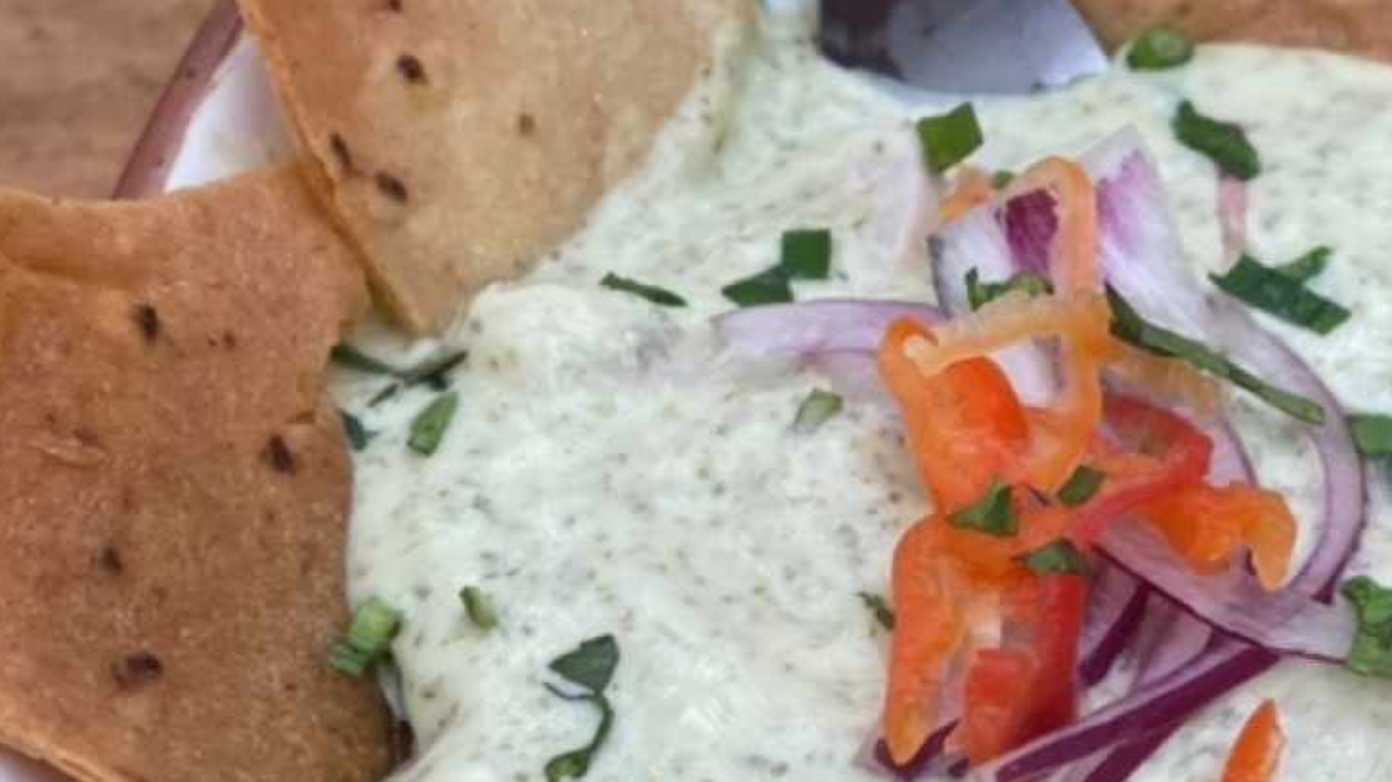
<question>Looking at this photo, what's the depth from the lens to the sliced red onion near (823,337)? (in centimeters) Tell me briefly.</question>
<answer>The sliced red onion near (823,337) sits about 31.1 cm away.</answer>
